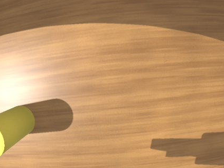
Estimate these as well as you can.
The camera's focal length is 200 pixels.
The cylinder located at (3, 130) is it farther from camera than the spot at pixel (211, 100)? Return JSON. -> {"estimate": false}
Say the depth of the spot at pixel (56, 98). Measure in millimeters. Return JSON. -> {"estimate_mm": 167}
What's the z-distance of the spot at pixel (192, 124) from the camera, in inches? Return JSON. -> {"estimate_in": 6.4}
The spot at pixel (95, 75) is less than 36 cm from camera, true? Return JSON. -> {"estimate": true}
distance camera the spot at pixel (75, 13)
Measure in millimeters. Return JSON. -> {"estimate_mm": 159}
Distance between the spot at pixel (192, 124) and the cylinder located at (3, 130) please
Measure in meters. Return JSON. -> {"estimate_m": 0.152}
